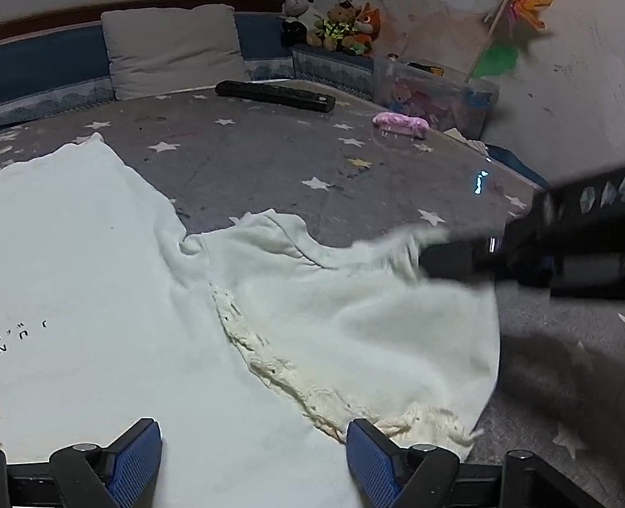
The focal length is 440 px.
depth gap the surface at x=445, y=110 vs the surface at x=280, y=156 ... 1.042 meters.
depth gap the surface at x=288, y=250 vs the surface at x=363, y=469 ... 0.131 meters.
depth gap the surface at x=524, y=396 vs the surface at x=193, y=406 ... 0.038 meters.
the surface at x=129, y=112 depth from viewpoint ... 0.499 meters.
